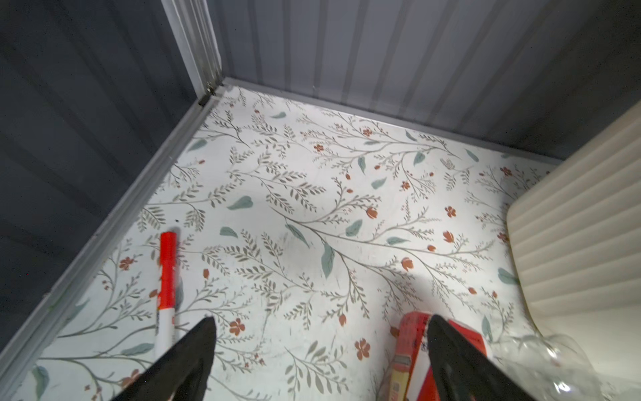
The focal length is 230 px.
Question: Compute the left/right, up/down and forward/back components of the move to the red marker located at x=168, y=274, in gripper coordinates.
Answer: 0.152 m left, 0.076 m down, 0.112 m forward.

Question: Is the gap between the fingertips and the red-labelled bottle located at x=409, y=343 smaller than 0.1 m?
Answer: No.

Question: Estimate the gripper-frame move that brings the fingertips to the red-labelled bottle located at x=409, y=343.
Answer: 0.078 m right, 0.103 m down, 0.060 m forward.

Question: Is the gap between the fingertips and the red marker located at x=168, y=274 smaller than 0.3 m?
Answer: Yes.

